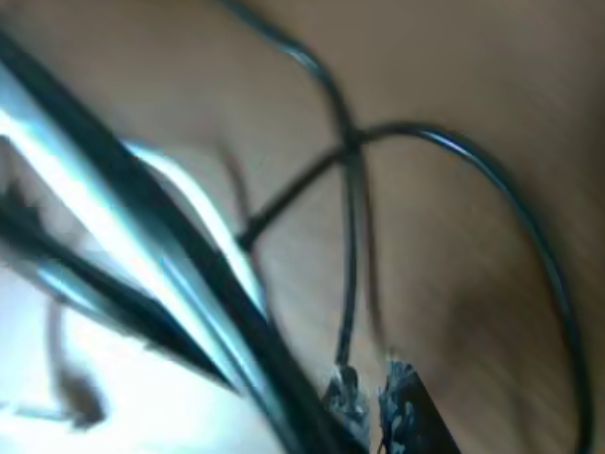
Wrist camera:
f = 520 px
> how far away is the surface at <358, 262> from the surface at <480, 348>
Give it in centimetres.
4.5
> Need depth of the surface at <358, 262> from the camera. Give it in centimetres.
15.9
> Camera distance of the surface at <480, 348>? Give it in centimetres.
15.1
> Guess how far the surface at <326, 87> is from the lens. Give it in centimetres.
16.5
